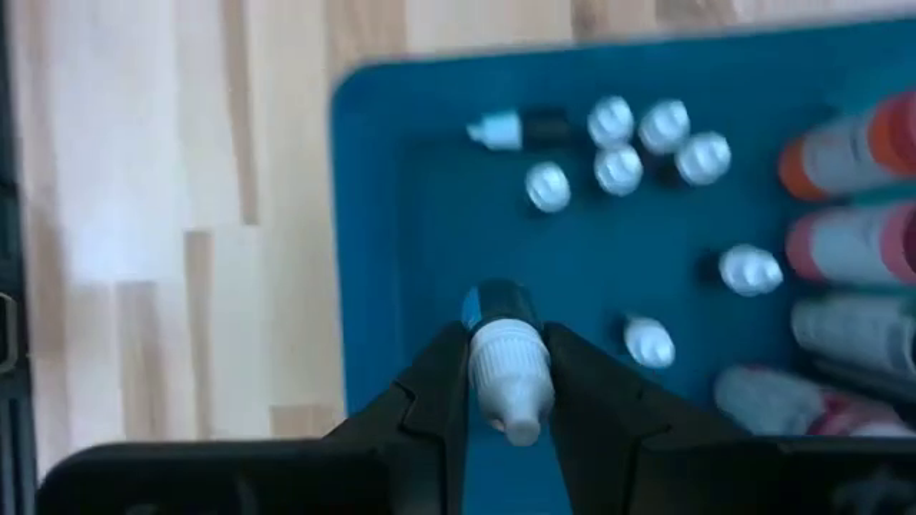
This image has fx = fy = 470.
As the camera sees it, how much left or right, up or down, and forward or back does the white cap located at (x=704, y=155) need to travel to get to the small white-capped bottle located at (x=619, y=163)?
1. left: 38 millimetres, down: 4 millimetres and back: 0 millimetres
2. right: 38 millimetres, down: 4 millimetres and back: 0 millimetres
1
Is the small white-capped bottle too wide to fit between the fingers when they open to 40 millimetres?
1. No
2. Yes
1
